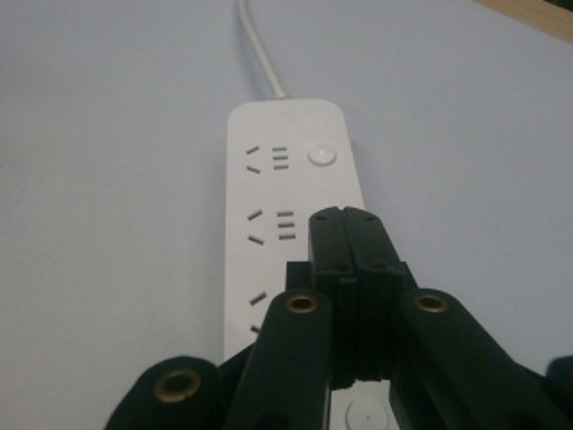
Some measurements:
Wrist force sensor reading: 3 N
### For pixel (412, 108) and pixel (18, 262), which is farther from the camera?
pixel (412, 108)

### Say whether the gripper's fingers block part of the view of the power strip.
Yes, the gripper's fingers cover part of the power strip.

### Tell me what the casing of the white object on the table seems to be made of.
It seems to be made of plastic.

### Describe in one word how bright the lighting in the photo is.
Dim

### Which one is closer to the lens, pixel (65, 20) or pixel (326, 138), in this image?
pixel (326, 138)

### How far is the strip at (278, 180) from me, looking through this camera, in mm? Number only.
193

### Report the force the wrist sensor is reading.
3 N

